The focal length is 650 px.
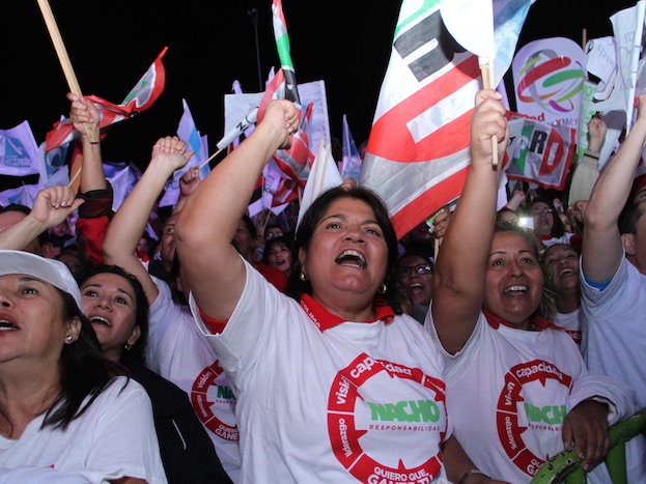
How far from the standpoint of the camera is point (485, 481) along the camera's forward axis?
2.01 meters

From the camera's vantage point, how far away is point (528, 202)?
19.1ft

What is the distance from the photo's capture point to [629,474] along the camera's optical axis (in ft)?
7.22

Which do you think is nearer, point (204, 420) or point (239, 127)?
point (204, 420)

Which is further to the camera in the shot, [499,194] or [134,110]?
[134,110]

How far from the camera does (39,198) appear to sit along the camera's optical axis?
2.66m

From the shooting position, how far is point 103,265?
273cm

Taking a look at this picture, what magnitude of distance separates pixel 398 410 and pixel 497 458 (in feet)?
1.88

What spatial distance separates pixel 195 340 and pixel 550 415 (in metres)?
1.43

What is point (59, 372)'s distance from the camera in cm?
210

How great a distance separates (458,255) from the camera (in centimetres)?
201

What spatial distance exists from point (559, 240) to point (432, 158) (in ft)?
8.38

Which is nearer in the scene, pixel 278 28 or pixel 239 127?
pixel 278 28

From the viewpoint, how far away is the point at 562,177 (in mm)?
4907

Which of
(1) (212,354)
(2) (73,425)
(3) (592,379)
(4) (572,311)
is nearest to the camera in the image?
(2) (73,425)

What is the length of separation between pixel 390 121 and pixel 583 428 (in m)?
1.43

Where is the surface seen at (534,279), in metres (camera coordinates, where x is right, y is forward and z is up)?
(0.86, 2.65, -0.15)

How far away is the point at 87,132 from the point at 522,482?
99.0 inches

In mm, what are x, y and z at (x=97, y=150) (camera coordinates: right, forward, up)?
(-1126, 3267, 457)

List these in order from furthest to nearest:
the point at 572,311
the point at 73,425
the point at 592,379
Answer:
the point at 572,311 > the point at 592,379 > the point at 73,425

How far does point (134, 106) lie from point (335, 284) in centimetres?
230

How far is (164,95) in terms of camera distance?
41.3 ft

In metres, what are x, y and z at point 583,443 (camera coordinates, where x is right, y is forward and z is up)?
(0.74, 1.86, -0.57)
